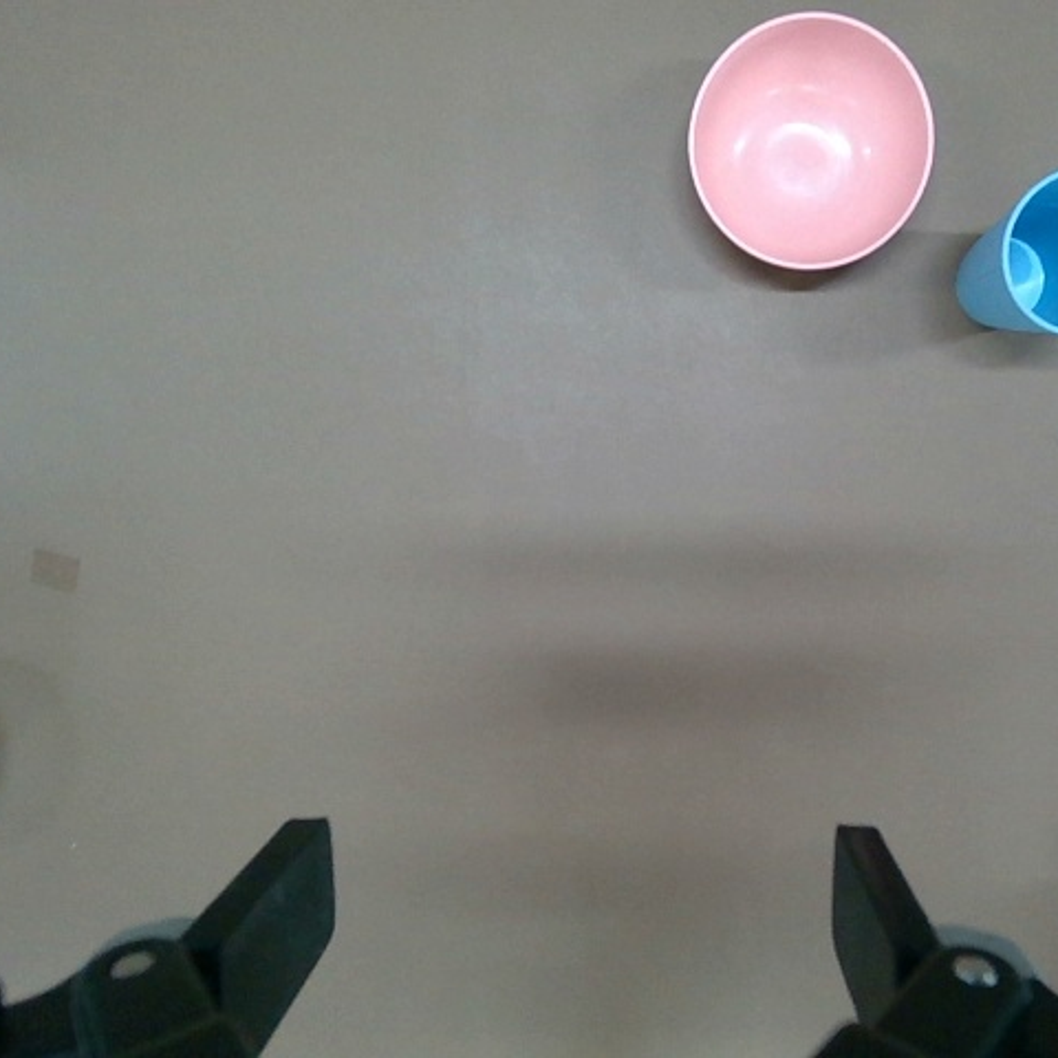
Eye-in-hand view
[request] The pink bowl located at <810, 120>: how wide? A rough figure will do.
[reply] 0.13 m.
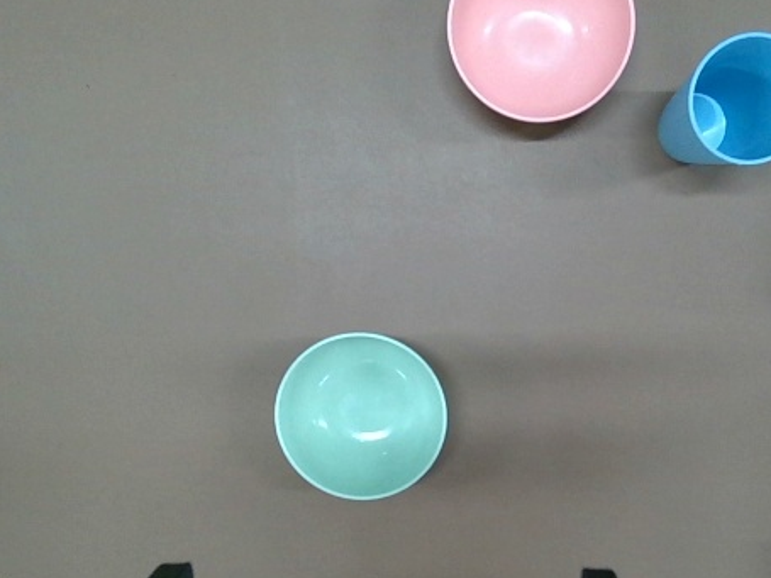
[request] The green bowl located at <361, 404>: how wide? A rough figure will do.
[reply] 0.14 m.
